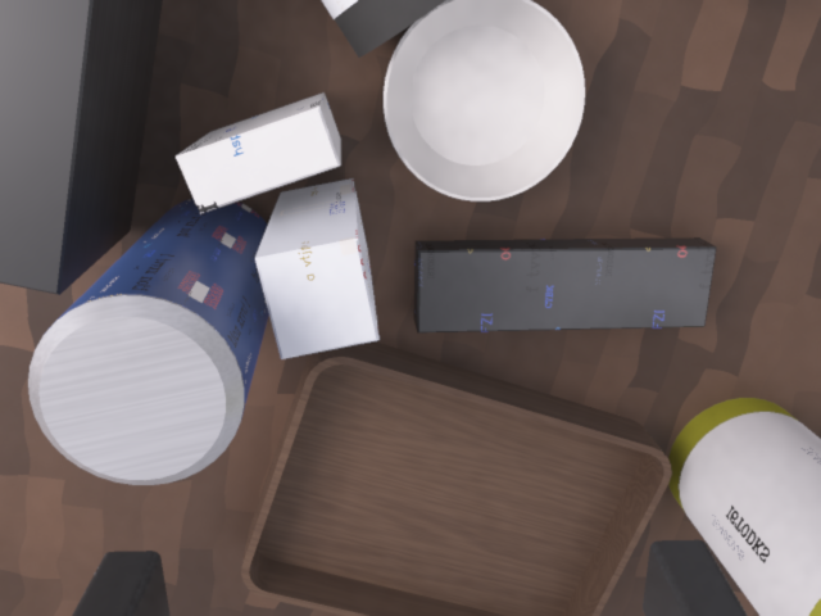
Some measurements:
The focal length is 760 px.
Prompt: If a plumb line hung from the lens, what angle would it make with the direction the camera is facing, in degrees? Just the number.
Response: 20

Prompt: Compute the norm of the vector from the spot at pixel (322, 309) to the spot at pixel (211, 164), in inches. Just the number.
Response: 2

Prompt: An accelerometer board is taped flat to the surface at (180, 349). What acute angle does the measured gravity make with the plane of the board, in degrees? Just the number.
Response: 90

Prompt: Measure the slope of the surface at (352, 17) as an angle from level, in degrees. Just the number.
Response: 57

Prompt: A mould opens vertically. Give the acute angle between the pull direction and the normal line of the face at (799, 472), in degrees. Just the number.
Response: 90

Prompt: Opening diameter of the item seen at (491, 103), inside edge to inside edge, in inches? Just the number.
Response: 3

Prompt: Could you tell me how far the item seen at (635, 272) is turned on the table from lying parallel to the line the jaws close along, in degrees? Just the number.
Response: 1

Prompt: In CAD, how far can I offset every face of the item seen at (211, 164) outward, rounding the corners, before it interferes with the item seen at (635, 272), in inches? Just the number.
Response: 2

